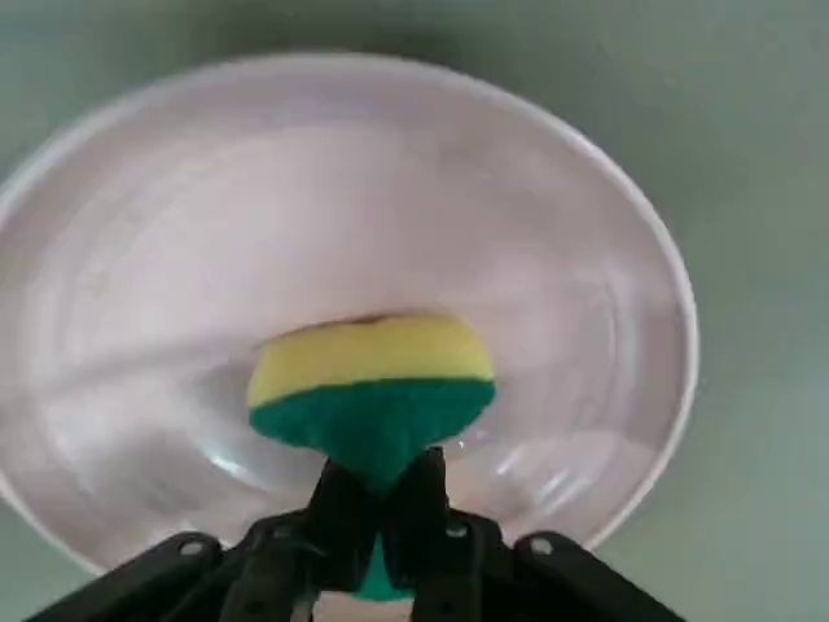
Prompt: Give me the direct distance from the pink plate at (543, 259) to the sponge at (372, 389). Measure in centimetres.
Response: 5.9

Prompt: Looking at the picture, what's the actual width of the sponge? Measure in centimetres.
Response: 5.9

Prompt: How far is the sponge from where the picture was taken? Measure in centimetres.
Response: 13.8

